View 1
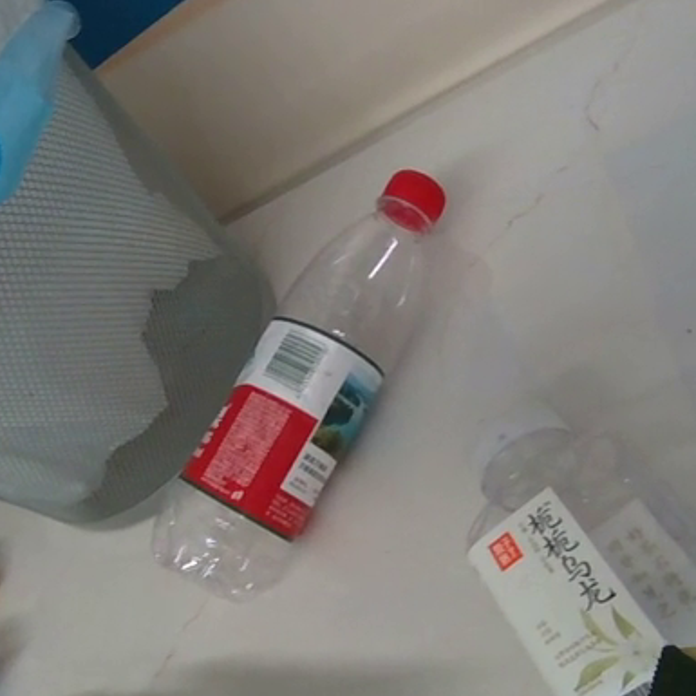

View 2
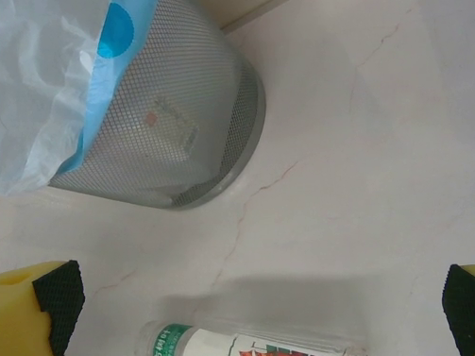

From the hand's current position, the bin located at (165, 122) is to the left.
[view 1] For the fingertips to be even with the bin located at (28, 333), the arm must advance 217 mm.
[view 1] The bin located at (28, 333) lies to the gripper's left.
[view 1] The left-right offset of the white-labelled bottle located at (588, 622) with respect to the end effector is 85 mm right.
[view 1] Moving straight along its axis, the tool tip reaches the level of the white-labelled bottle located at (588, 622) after 93 mm.
